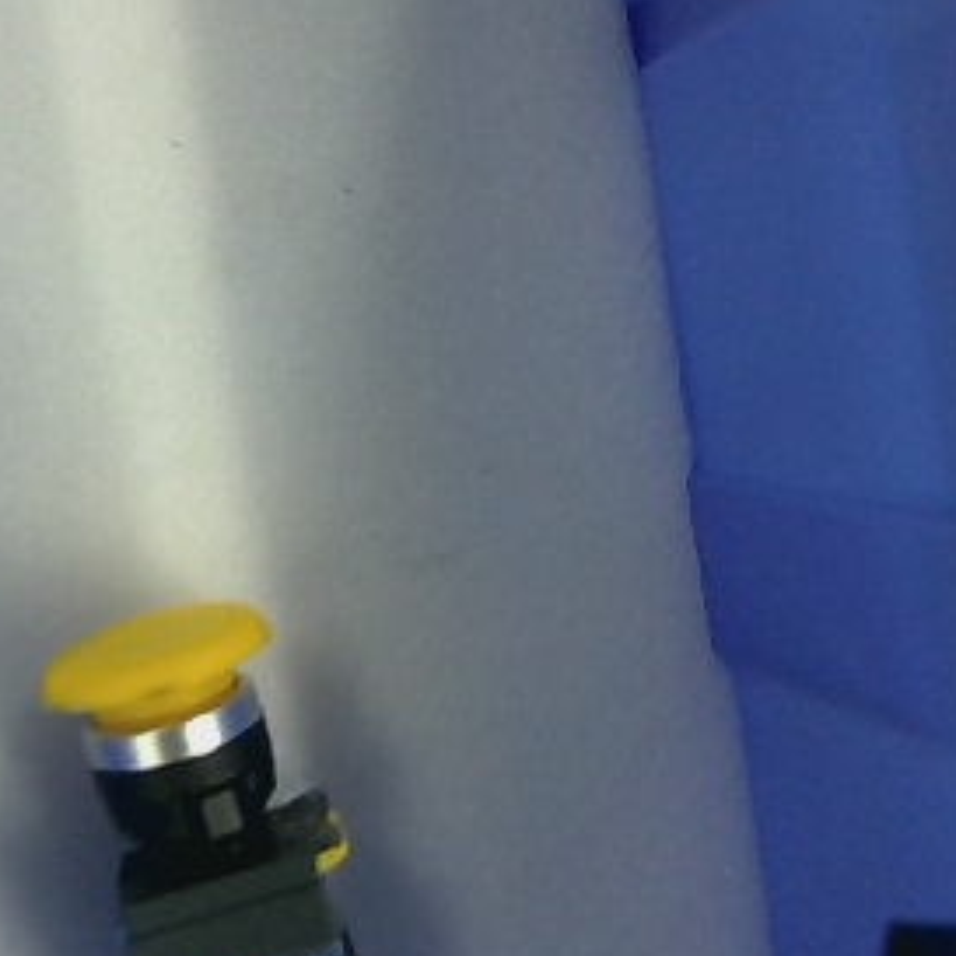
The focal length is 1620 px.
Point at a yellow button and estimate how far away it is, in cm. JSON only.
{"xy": [159, 667], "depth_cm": 25.8}
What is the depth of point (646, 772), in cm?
29.5
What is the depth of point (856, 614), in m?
0.239
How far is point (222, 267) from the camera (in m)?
0.291
